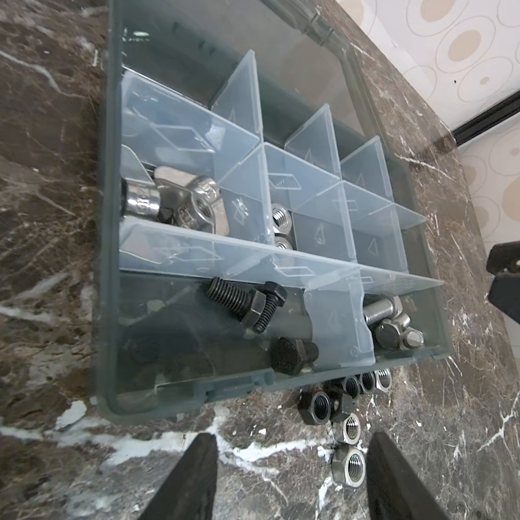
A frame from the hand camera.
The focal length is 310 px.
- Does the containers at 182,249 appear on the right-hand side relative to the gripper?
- No.
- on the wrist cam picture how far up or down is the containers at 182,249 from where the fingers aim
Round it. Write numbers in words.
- Up three centimetres.
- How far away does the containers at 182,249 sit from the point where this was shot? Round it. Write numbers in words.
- Fourteen centimetres.
